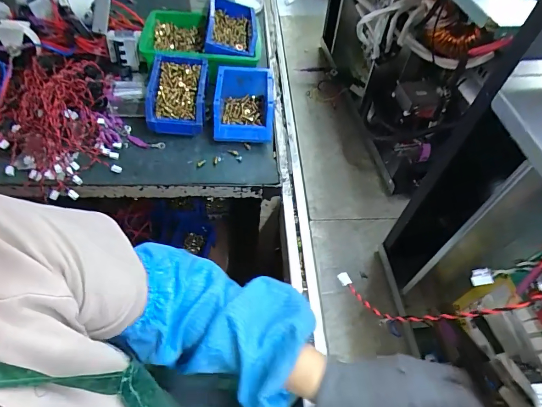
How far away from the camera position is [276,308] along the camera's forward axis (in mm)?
346

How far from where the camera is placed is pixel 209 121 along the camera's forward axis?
69.0 cm

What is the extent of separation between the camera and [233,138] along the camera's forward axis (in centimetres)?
64.7

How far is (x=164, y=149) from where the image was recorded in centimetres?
64.7

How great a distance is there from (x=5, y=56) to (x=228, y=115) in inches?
17.19

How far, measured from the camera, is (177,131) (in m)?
0.644

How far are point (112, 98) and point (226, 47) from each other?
0.254 m

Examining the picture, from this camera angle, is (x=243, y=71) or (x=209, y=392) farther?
(x=243, y=71)

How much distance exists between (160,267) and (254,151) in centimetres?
37.4

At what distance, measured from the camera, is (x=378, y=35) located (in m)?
0.590

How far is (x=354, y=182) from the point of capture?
0.664m

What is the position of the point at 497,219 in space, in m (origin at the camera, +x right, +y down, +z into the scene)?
(0.262, 0.018, 0.400)

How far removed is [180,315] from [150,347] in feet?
0.125

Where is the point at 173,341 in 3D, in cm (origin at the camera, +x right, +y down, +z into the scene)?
(-9.6, 13.5, 33.9)

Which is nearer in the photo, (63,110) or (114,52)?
(63,110)

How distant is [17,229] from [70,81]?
527mm

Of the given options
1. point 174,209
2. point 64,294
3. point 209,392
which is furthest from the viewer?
point 174,209

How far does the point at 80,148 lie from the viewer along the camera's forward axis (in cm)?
59.6

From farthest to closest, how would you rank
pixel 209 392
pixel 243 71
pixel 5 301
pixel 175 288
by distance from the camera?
1. pixel 243 71
2. pixel 209 392
3. pixel 175 288
4. pixel 5 301

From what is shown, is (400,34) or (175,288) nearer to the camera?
(175,288)

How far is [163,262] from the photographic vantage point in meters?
0.336

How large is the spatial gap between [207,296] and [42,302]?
15.8cm

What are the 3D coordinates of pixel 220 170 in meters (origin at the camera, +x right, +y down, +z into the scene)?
(-0.092, -0.060, 0.626)
